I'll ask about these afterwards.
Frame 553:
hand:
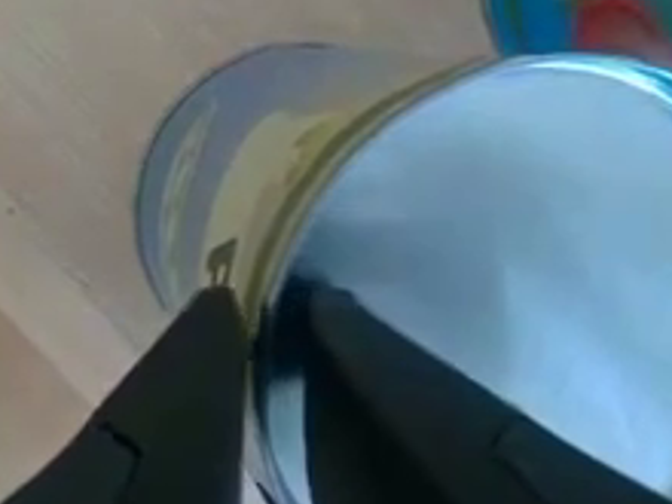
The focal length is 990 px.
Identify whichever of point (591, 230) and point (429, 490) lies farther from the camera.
point (591, 230)

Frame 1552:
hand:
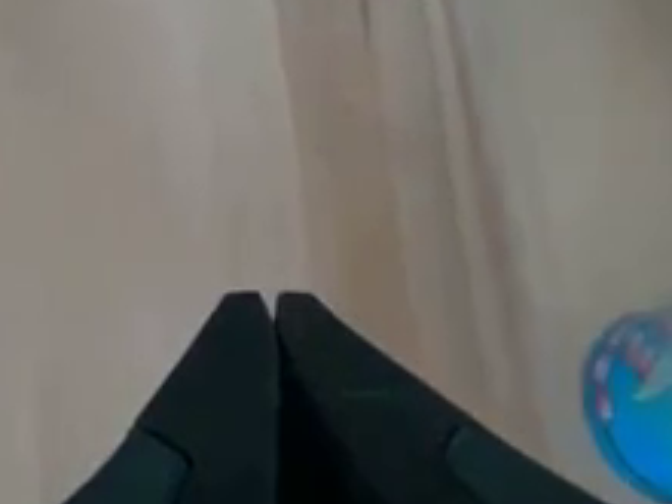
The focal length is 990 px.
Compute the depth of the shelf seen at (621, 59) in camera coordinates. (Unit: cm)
about 40.2 cm

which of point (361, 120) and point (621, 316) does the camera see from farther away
point (361, 120)

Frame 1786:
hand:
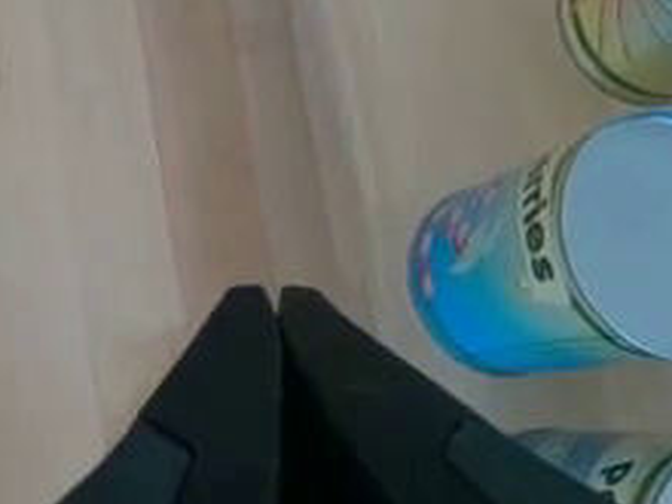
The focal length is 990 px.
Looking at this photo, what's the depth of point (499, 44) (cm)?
about 38.4 cm

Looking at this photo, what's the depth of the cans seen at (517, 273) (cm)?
about 29.2 cm

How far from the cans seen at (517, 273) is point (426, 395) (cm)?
about 21.5 cm

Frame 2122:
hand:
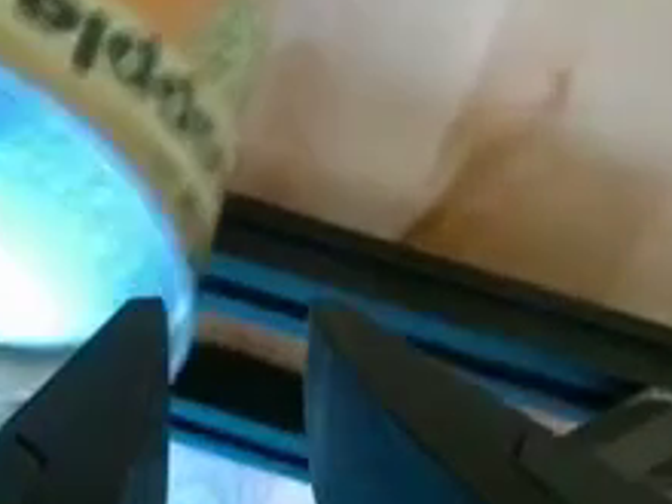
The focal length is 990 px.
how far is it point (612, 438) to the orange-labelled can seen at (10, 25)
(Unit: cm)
about 16.7 cm

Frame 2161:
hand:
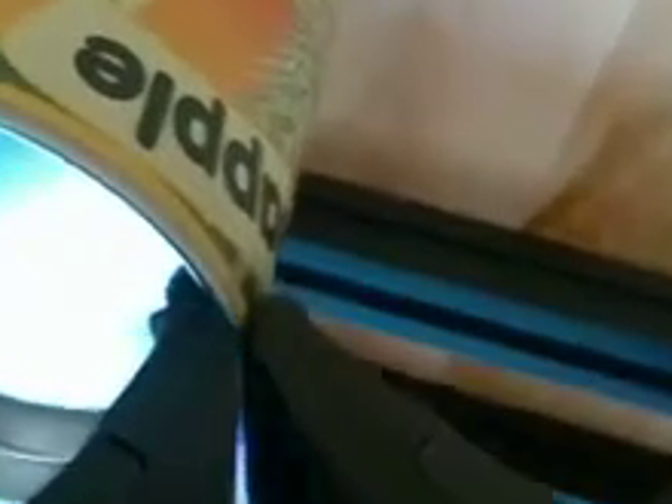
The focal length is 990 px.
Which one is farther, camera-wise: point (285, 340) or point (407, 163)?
point (407, 163)

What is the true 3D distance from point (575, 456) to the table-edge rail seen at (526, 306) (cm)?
about 5.1 cm

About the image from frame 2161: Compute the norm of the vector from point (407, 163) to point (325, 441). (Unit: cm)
about 12.7 cm

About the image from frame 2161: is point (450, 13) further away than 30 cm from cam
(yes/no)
no

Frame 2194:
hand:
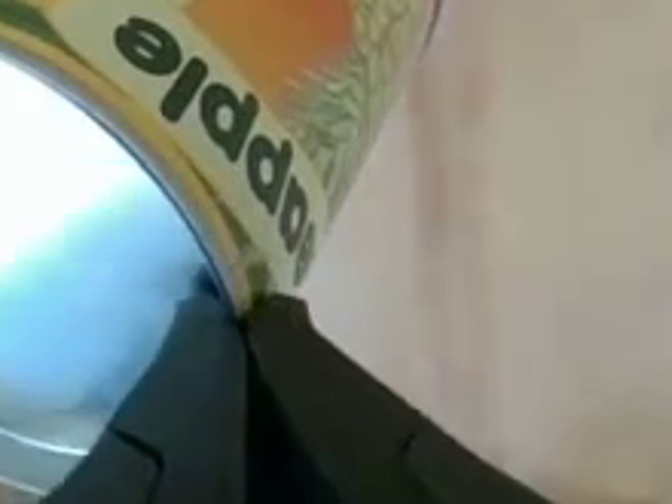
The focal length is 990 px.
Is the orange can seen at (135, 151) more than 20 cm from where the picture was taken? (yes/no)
no

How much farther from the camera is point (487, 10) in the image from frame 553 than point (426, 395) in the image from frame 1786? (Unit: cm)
12.3 cm

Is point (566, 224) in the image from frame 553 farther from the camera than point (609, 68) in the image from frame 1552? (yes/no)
no

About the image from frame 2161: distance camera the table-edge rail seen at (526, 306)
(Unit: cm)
about 20.0 cm

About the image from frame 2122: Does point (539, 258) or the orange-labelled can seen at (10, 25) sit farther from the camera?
point (539, 258)

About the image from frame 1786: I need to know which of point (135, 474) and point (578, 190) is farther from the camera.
point (578, 190)

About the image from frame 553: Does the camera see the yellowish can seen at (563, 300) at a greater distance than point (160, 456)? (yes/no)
yes

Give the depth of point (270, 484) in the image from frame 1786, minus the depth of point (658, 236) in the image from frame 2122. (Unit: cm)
-16.2 cm

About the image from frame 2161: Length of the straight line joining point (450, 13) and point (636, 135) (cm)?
about 4.1 cm

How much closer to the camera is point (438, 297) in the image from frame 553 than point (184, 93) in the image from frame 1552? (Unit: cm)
39.5 cm

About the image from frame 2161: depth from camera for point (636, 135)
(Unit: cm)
about 18.7 cm

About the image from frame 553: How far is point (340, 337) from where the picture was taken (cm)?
about 9.2 cm

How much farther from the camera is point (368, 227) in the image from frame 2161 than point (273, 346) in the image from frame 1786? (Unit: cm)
11.1 cm

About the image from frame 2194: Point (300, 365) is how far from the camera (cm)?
about 8.7 cm

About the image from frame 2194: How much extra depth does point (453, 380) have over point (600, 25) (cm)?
about 6.4 cm

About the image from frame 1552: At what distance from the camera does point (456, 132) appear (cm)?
about 54.6 cm

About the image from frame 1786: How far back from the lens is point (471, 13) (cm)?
about 38.2 cm

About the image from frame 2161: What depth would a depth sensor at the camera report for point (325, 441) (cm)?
about 7.5 cm

